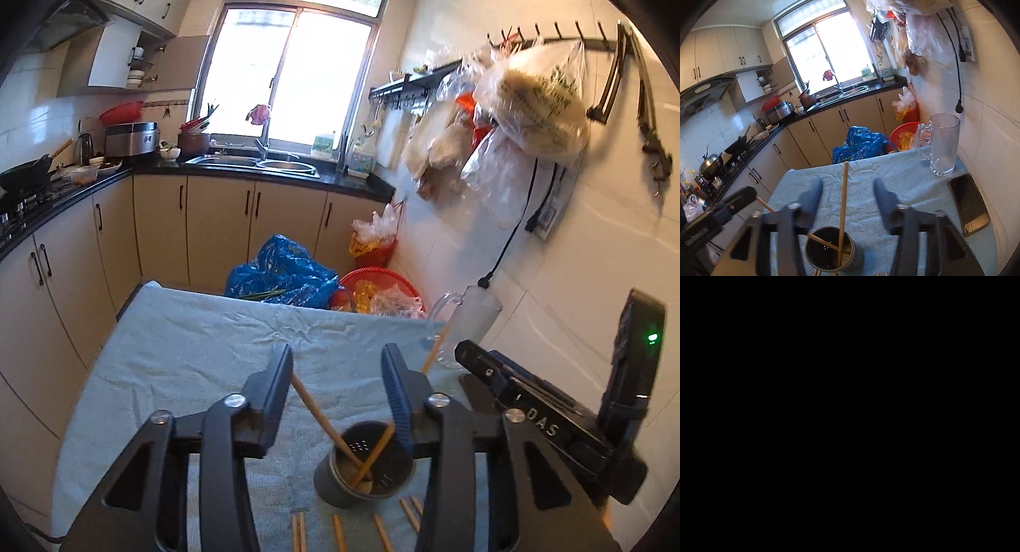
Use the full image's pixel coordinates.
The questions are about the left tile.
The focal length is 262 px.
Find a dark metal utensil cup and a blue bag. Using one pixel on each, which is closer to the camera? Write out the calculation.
Dark metal utensil cup: pixel (333, 486), depth ≈ 19.2 cm
Blue bag: pixel (281, 276), depth ≈ 80.4 cm
Comparison: 19.2 < 80.4
Closer to the camera: dark metal utensil cup
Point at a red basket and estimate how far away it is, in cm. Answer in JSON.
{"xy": [382, 284], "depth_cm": 95.1}
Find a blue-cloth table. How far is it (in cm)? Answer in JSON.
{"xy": [170, 340], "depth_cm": 34.7}
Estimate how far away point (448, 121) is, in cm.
71.4
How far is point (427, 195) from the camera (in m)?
0.926
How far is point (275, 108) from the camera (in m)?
1.470
